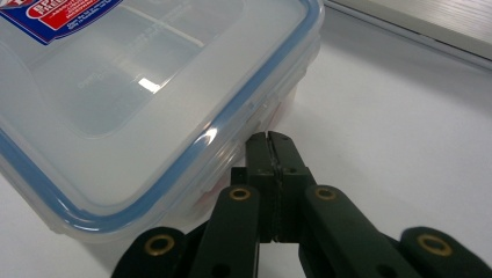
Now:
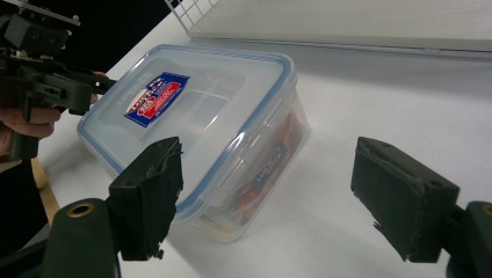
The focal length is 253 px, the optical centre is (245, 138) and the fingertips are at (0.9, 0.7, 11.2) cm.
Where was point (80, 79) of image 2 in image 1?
out of view
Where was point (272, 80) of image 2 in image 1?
[284, 30]
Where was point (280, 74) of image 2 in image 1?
[299, 22]
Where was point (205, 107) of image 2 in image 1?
[160, 46]
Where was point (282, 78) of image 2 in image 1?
[301, 30]
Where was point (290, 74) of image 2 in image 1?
[314, 27]
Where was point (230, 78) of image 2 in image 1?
[210, 6]
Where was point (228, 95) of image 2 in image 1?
[202, 37]
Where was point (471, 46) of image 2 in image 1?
[466, 45]
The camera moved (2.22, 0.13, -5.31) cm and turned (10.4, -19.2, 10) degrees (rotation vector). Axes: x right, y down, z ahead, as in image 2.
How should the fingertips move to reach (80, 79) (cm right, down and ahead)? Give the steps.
Same point in image 1: out of view, so can't triangulate
Depth ≈ 28.3 cm
Right of the camera ≈ -18.6 cm
Down from the camera ≈ -6.7 cm
From the fingertips = (right, down, depth) − fingertips = (-18.6, -6.7, 28.3) − (0.9, 0.7, 11.2) = (-19.5, -7.4, 17.1) cm
Would the fingertips close on that exact spot? no
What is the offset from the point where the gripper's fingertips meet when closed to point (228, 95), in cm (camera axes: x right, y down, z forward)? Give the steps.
Same point in image 1: (202, 37)
Lens distortion: small
Corrected for the turn = (202, 37) rotated by (-10.4, 19.2, -10) degrees = (275, 89)
Parallax in x = 275 − 228 = 47 px
Pixels from centre = 275 − 245 = 30 px
Depth = (focal length × move right − pixels from centre × move ahead) / parallax = (253 × 2.22 − 30 × (-5.31)) / 47 = (561.66 − (-159.3)) / 47 = 720.96 / 47 = 15.3 cm
Right of the camera = (x − centre x) × depth / focal length = (228 − 245) × 15.3 / 253 = -1.0 cm
Down from the camera = (y − centre y) × depth / focal length = (95 − 138) × 15.3 / 253 = -2.6 cm
From the fingertips = (right, down, depth) − fingertips = (-1.0, -2.6, 15.3) − (0.9, 0.7, 11.2) = (-1.9, -3.3, 4.1) cm
Would the fingertips close on that exact spot? no
